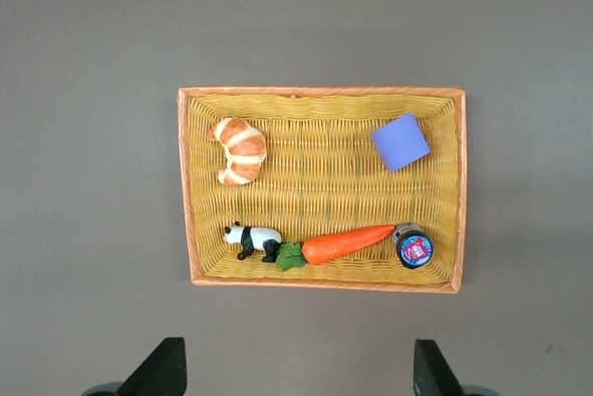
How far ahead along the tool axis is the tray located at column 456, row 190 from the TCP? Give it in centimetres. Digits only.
38.0
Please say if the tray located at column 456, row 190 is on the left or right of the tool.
right
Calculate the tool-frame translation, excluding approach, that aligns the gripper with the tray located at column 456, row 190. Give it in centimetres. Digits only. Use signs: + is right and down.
19.2, -6.4
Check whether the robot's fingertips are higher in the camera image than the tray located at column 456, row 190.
no
